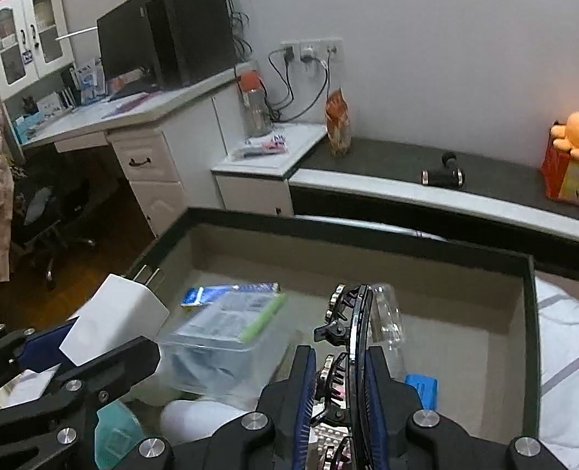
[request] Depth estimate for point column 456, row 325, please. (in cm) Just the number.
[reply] 21.0
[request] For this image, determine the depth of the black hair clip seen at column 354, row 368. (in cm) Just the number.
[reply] 10.0
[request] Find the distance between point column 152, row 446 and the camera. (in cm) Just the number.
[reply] 6.4
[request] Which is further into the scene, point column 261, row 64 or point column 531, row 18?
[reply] point column 261, row 64
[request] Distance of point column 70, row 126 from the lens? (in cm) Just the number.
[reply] 122.9
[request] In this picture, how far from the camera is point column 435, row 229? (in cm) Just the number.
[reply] 87.4
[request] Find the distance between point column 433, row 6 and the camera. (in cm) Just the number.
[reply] 80.9
